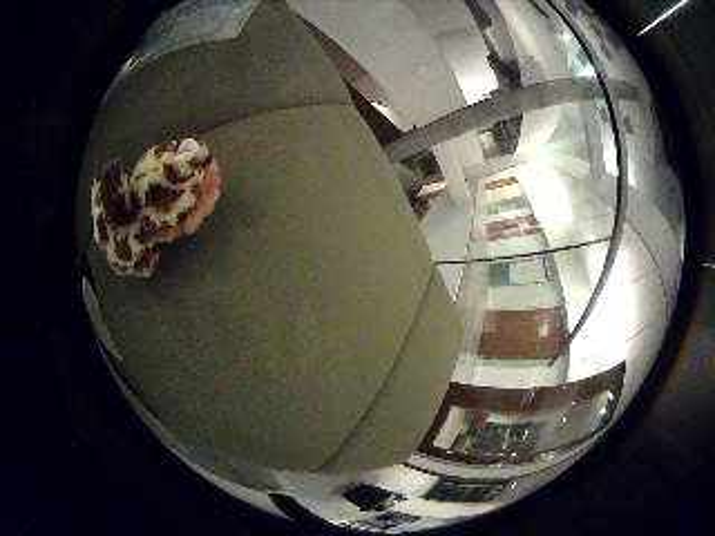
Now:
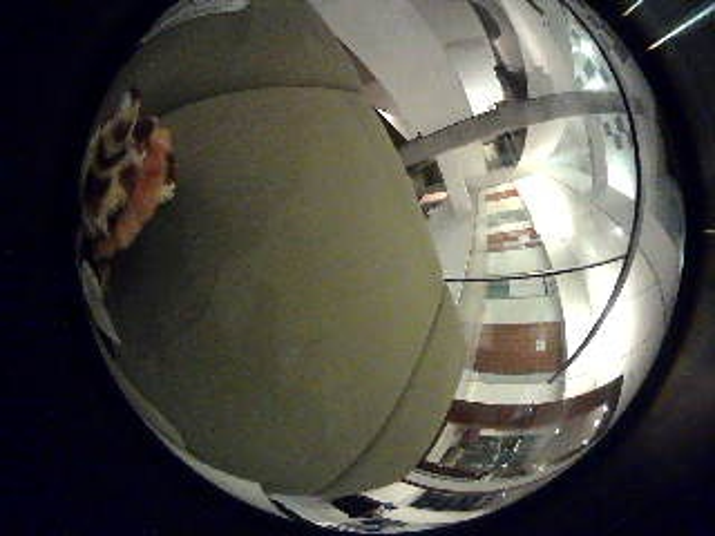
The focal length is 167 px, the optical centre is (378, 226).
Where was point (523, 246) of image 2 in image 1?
[524, 233]
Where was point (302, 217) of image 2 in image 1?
[305, 212]
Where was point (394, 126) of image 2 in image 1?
[390, 119]
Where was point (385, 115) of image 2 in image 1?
[381, 108]
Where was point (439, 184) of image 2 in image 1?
[437, 174]
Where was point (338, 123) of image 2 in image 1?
[328, 136]
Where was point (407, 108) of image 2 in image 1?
[402, 100]
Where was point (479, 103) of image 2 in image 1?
[472, 93]
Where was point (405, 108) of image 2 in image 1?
[400, 101]
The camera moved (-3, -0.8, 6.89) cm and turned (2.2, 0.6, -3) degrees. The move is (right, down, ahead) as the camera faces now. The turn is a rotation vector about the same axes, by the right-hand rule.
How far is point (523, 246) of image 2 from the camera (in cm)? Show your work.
In image 1: (524, 233)
Lens distortion: too large to triangulate
Depth by eye ≈ 306.0 cm
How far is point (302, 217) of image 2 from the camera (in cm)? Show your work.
In image 1: (305, 212)
Lens distortion: small
With the camera's turn undone = (305, 212) rotated by (-2.2, -0.6, 3) degrees = (304, 215)
Disparity in x = 304 − 302 = 2 px, too small to triangulate
Depth by eye ≈ 17.0 cm
